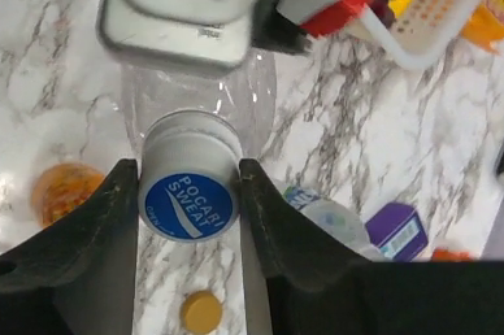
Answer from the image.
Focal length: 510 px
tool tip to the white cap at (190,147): 0.9 centimetres
